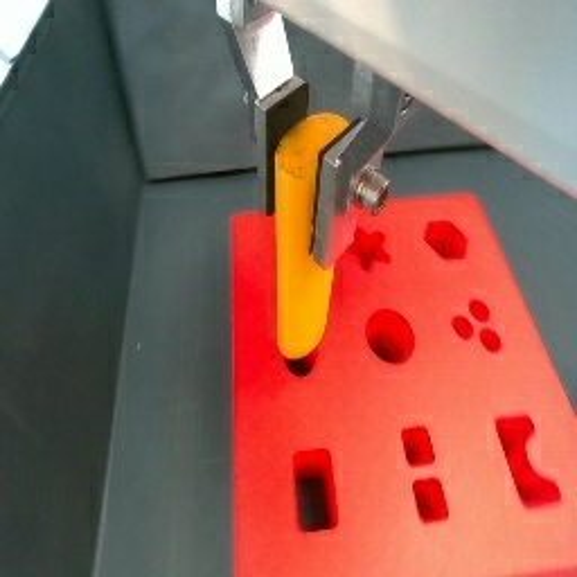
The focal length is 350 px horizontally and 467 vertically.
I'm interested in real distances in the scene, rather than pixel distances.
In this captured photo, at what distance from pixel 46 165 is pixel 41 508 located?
184 mm

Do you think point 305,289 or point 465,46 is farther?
point 305,289

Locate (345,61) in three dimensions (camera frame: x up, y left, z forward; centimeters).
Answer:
(19.7, -7.4, 40.3)

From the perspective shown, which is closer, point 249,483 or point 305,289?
point 305,289

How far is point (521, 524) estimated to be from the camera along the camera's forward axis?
206mm

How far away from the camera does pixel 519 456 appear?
23.1 centimetres

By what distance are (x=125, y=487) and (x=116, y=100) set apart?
30.0 centimetres

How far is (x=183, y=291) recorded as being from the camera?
1.130 ft

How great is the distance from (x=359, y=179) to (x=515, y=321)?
224 mm

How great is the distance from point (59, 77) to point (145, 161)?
11.2 centimetres

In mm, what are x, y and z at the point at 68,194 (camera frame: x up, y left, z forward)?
(59, 175, 288)

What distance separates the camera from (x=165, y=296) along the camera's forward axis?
1.123ft

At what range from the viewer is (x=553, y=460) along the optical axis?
8.72 inches

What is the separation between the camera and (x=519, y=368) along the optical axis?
25.0 centimetres

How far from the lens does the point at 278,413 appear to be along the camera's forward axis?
0.24 m

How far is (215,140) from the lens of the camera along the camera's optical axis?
408 millimetres

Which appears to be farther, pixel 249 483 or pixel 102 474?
pixel 102 474

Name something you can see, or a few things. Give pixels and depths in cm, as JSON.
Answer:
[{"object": "peg", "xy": [300, 249], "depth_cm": 14.3}]
